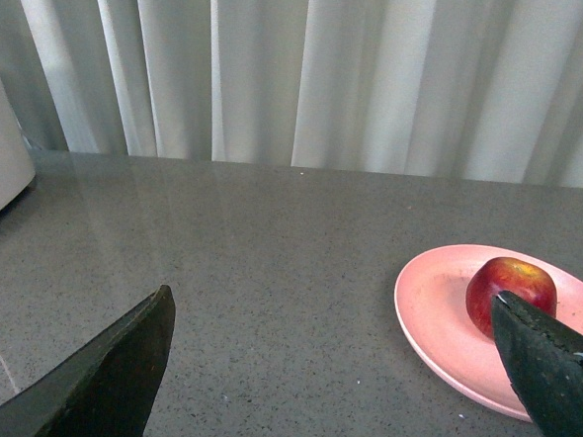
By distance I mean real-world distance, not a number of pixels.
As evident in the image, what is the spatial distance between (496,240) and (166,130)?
0.586 m

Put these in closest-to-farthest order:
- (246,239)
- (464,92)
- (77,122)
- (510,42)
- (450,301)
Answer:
(450,301)
(246,239)
(510,42)
(464,92)
(77,122)

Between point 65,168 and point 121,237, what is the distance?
0.306 m

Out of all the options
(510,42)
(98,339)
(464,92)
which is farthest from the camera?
(464,92)

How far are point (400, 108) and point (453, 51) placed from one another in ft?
0.366

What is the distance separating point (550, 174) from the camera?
71.1cm

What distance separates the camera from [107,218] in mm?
595

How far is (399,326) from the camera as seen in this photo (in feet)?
1.329

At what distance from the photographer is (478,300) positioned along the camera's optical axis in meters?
0.378

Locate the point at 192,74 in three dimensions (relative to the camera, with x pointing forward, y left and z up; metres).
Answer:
(0.691, 0.174, 0.252)

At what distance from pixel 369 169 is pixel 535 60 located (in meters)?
0.307

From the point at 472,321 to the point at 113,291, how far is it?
397mm

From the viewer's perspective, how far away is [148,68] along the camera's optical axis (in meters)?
0.656

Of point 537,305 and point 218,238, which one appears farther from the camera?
point 218,238

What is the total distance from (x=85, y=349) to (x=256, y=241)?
1.523 ft

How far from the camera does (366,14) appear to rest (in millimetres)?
603

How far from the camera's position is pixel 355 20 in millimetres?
604

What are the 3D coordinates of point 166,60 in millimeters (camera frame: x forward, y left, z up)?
(655, 208, 263)

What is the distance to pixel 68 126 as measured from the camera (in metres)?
0.773

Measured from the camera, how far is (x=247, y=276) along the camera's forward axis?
0.476 meters

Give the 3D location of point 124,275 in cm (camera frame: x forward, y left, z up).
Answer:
(47.7, 20.3, -6.9)

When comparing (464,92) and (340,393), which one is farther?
(464,92)

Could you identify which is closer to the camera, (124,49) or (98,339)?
(98,339)
